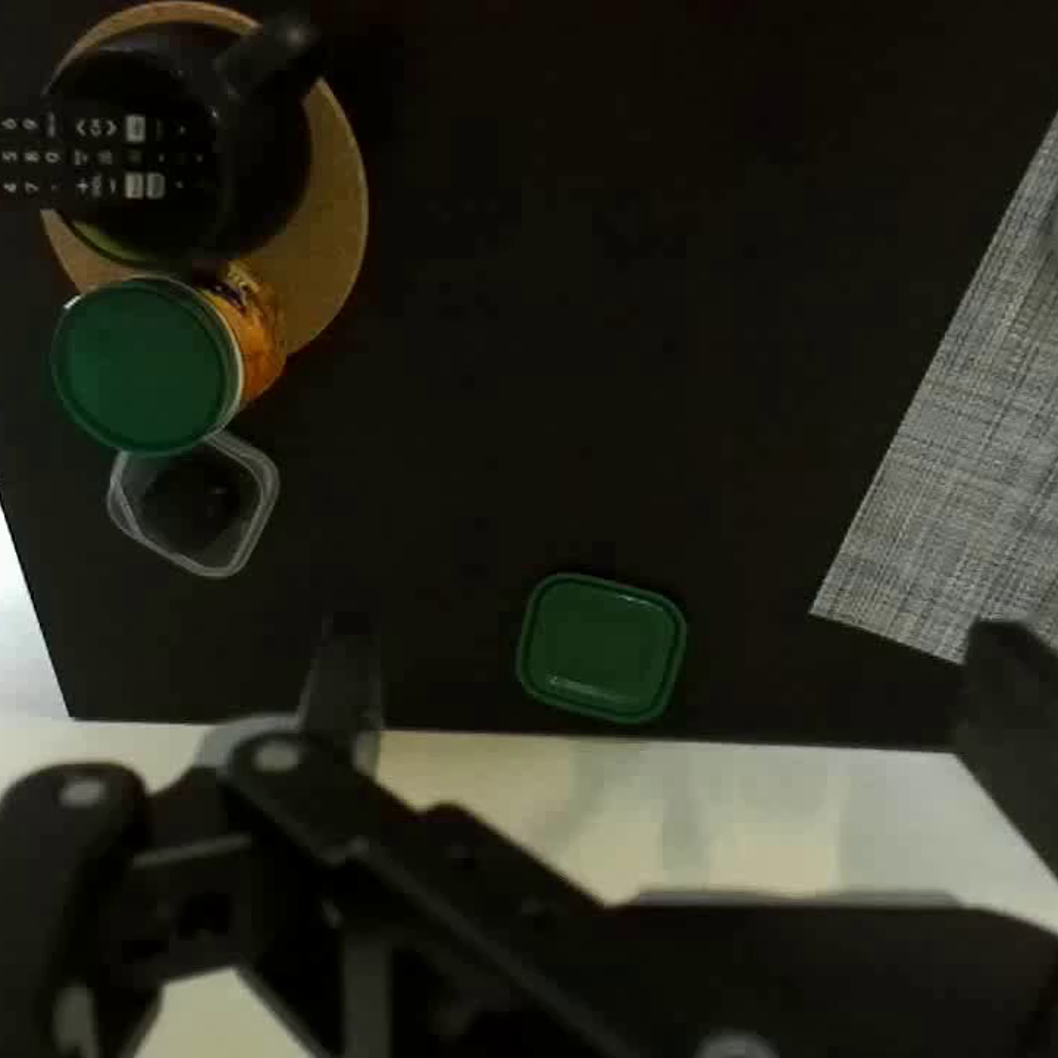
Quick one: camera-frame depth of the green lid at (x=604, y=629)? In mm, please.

620 millimetres.

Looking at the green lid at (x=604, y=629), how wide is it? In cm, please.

9.1 centimetres.

